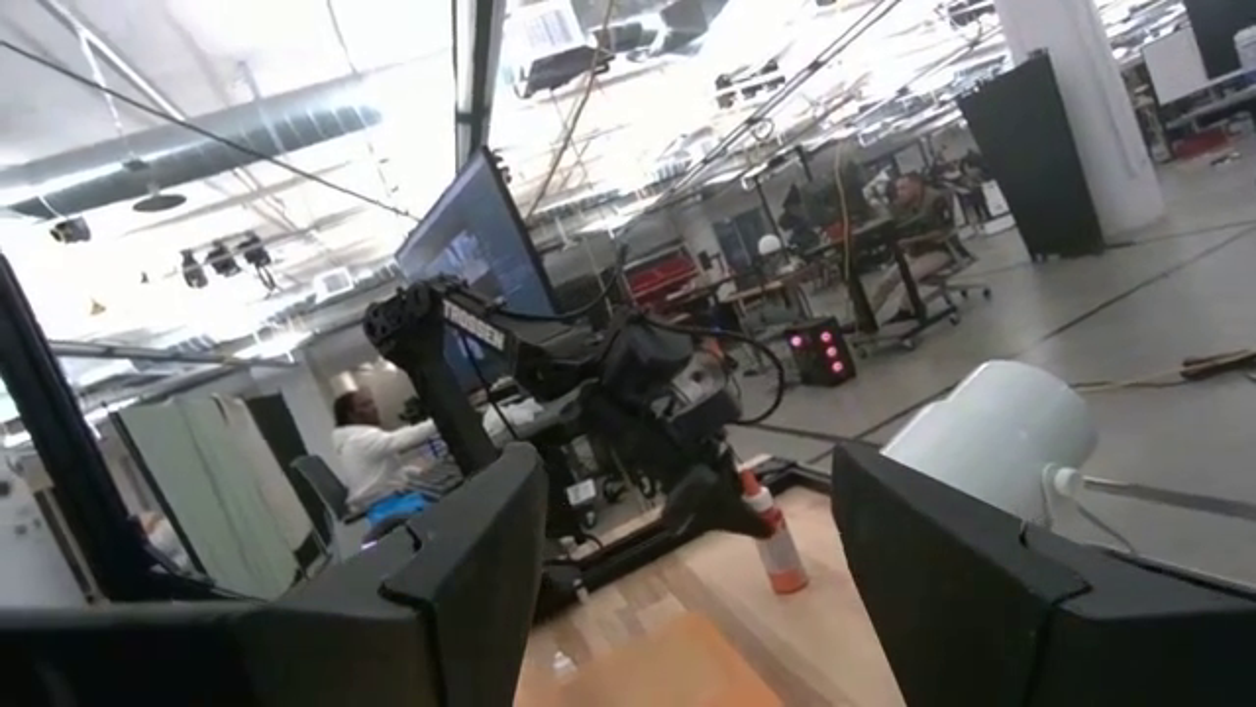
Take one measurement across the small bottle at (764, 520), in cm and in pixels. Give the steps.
Real size ~ 12.0 cm
Edge pixels: (745, 470), (793, 592)
Size in the image = sqrt((793 - 745)**2 + (592 - 470)**2) = 131 px
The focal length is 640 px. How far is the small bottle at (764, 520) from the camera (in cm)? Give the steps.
Depth = focal length * real size / size in the image = 640 * 12.0 / 131 = 58.6 cm
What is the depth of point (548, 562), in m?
0.785
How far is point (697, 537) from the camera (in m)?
0.785
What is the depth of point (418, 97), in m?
3.922
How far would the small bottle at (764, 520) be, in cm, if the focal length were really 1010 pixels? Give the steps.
Depth = focal length * real size / size in the image = 1010 * 12.0 / 131 = 92.5 cm
